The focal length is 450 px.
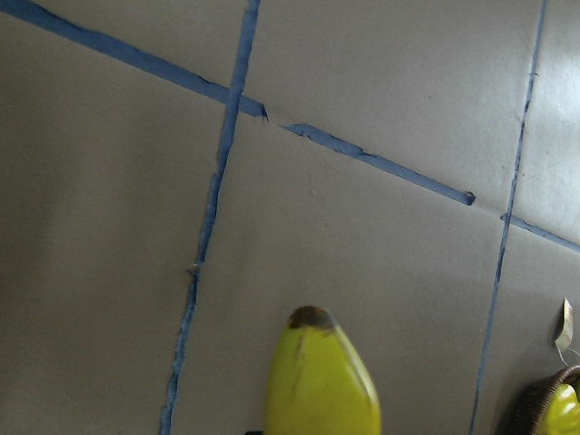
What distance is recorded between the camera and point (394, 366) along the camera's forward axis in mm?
420

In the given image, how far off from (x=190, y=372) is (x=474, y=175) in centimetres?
35.3

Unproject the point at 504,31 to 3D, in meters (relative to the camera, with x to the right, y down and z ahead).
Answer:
(0.232, -0.202, 0.495)

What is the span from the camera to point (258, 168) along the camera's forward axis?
0.985 ft

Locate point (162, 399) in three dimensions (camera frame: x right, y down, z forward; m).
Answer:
(-0.076, 0.109, 0.271)

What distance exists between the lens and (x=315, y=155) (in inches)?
13.08

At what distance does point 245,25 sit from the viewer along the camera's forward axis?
11.14 inches

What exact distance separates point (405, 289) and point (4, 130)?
336mm

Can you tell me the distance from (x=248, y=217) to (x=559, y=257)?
0.546 m

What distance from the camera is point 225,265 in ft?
0.955

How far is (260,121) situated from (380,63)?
0.434 feet

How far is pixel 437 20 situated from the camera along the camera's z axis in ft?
1.357

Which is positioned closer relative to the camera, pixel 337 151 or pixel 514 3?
pixel 337 151

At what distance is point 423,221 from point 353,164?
11.1 centimetres

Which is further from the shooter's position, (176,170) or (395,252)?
(395,252)

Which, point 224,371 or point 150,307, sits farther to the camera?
point 224,371

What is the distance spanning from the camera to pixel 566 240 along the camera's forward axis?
2.192 ft

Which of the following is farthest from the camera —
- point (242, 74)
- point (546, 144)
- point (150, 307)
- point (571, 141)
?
point (571, 141)

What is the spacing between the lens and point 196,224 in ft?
0.901

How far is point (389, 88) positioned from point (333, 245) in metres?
0.141

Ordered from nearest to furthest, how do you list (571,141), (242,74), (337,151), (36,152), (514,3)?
(36,152) < (242,74) < (337,151) < (514,3) < (571,141)

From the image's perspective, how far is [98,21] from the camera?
0.227 meters

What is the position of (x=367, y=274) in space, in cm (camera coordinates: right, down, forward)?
(6.5, 4.7, 38.2)
